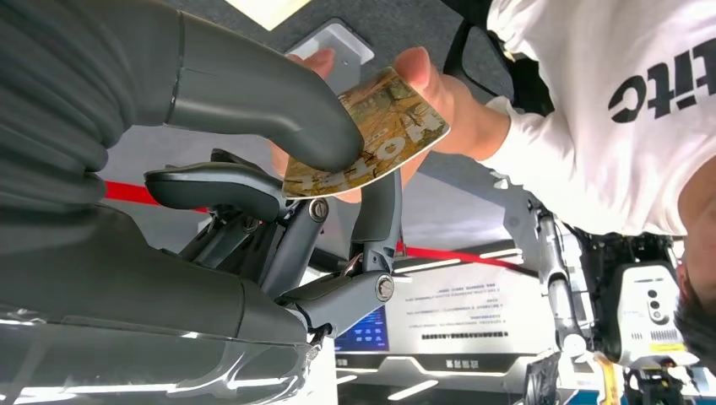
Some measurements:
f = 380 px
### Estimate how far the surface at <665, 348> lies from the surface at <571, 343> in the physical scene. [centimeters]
32.2 centimeters

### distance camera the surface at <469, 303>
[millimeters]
8583 millimeters

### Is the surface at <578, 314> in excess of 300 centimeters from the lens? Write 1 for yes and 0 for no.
0

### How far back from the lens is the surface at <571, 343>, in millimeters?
1578 millimeters

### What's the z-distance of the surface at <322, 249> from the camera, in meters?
1.386 meters

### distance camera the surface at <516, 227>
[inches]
134.9 inches

